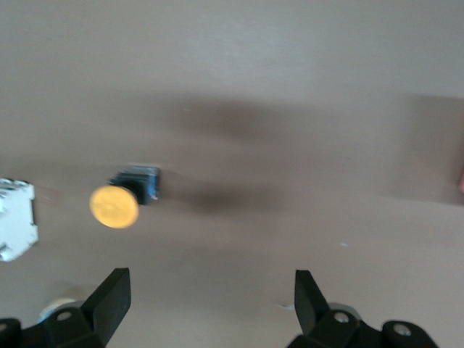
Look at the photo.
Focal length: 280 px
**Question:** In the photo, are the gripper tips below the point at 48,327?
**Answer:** No.

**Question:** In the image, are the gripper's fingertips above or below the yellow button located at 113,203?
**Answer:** In the image, the gripper's fingertips are below the yellow button located at 113,203.

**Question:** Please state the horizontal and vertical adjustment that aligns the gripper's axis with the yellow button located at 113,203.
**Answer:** Move the gripper 9.0 centimeters to the left and 2.7 centimeters up.

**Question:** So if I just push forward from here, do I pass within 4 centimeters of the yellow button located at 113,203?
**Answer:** No.

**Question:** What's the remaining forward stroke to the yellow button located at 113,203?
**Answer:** 7.6 centimeters ahead.

